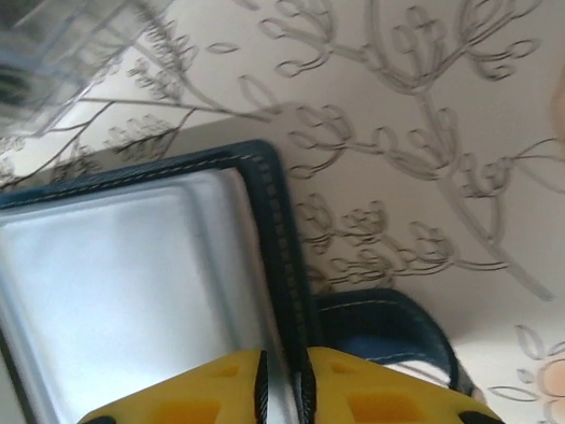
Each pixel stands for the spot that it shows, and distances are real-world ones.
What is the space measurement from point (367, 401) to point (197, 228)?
49 mm

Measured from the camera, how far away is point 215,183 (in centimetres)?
8.9

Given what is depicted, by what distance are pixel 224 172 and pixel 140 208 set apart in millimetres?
21

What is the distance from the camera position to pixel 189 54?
0.09 metres

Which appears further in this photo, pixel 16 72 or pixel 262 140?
pixel 262 140

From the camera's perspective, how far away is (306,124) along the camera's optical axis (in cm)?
9.5

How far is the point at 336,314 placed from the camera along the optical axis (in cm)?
10.5

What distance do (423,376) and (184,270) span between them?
0.07m

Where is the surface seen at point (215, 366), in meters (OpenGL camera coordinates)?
(-0.013, -0.029, -0.080)

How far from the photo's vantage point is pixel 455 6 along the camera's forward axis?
84mm

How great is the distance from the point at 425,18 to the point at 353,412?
0.253ft

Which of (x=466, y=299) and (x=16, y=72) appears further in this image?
(x=466, y=299)

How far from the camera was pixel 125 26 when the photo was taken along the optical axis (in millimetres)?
94

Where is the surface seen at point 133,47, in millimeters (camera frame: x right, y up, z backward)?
(-34, 38, -95)

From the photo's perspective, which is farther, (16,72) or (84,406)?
(84,406)

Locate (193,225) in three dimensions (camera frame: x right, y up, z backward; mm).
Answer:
(-20, -3, -93)

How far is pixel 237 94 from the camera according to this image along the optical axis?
95 millimetres

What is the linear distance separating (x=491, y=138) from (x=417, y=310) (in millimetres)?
43

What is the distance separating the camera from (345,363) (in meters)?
0.08

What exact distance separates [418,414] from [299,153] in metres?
0.06

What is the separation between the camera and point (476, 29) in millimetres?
85
